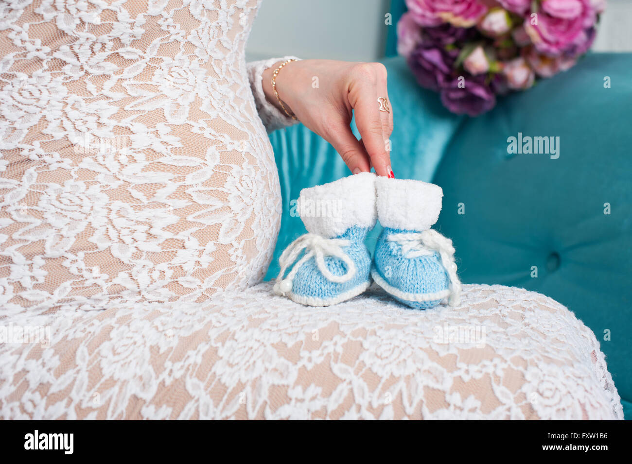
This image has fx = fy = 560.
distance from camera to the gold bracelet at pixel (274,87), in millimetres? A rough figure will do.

~568 mm

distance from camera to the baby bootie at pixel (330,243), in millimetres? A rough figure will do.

~431 mm

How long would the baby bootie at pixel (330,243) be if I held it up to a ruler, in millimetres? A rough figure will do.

~107 mm

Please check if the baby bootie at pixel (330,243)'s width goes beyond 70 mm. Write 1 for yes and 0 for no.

0

